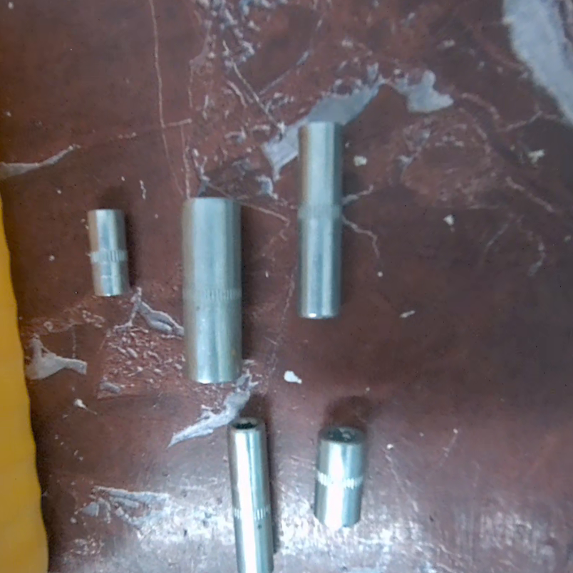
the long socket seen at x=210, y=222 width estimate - 0.6 inches.
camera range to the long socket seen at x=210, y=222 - 5.1 inches.
